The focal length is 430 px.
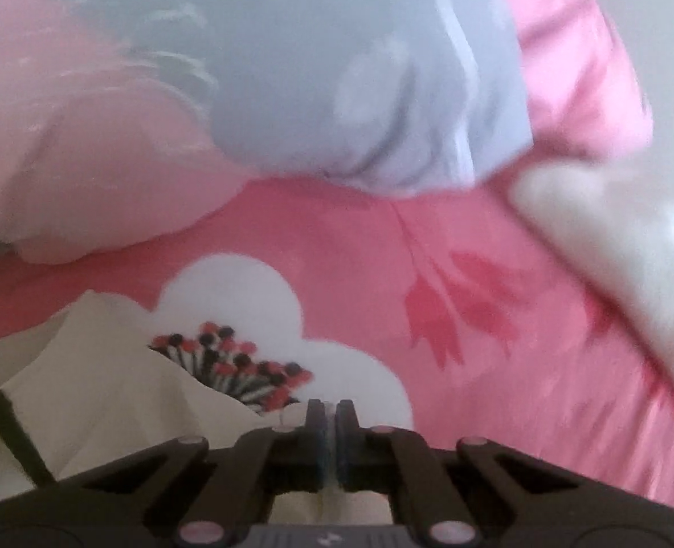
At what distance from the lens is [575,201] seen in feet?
1.142

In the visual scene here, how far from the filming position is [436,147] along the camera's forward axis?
304 millimetres

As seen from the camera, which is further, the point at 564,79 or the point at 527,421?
the point at 564,79

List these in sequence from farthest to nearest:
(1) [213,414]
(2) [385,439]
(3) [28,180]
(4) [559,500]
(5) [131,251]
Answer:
(5) [131,251]
(1) [213,414]
(3) [28,180]
(2) [385,439]
(4) [559,500]

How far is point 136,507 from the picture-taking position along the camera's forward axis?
0.060 meters

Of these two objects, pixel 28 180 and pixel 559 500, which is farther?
pixel 28 180

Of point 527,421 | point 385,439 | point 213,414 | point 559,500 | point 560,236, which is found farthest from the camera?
point 560,236

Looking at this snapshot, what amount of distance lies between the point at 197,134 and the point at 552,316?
29.2cm

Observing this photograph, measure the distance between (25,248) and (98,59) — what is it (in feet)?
0.442

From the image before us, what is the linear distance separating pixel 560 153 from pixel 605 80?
0.113 metres

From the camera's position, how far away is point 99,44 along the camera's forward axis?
15.6 centimetres

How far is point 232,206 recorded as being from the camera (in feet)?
1.122

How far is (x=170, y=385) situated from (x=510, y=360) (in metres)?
0.232

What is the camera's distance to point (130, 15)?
0.157 m

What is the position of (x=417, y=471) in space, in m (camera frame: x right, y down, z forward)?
(0.017, 0.039, 0.079)

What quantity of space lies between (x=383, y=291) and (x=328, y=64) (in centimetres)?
16.7

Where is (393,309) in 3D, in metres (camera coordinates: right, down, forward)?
(0.041, 0.025, 0.305)

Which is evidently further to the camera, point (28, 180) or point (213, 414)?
point (213, 414)

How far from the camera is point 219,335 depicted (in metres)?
0.268

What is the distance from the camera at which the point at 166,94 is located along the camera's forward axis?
0.590ft

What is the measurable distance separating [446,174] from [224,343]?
0.220 m

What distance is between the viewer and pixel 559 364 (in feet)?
0.954

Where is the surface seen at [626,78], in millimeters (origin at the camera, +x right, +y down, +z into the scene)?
(362, -253, 403)
